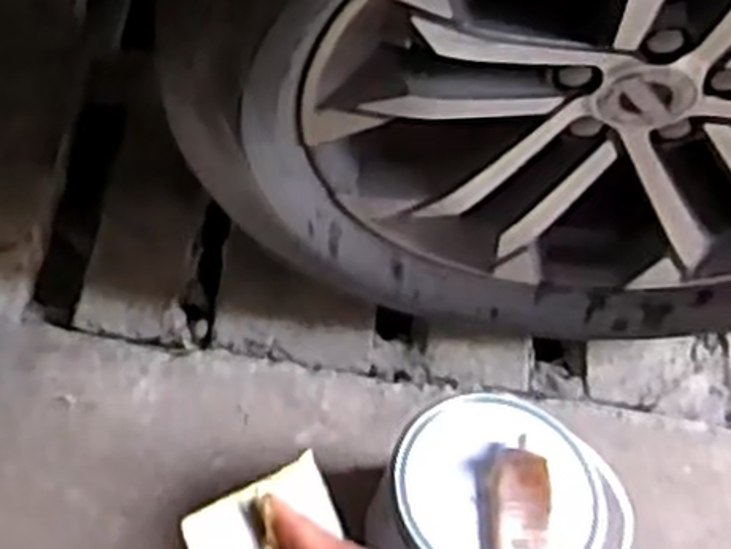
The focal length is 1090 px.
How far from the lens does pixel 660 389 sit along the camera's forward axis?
1.190 m

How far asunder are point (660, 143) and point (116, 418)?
53.5 centimetres

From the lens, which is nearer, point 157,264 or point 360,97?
point 360,97

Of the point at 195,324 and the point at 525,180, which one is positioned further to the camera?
the point at 195,324

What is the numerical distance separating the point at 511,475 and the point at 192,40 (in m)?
0.403

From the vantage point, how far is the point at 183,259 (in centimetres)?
121.1

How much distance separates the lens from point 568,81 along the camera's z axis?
0.874 m

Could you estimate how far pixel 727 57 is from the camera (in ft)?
2.766

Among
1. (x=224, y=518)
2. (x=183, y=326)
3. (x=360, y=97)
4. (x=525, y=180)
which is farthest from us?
(x=183, y=326)

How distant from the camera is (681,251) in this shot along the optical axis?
1042 mm

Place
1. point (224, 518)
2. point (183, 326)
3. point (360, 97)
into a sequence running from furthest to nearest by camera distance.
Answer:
point (183, 326)
point (360, 97)
point (224, 518)

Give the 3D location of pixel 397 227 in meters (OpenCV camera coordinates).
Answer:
(0.025, -0.043, 1.014)

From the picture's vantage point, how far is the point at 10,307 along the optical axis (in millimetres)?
1134

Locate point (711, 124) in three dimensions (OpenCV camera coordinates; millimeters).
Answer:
(263, -121, 922)

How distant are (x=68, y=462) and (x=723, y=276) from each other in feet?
2.022

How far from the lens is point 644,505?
1.076 m

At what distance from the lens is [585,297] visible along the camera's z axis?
1.118 metres

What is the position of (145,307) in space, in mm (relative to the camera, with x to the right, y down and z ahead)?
(-238, 36, 1165)

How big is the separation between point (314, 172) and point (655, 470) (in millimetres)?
425

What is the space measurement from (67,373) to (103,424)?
62 millimetres

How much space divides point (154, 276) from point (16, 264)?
15.2 cm

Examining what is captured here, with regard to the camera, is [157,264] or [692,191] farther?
[157,264]

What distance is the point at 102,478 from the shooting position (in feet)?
3.298
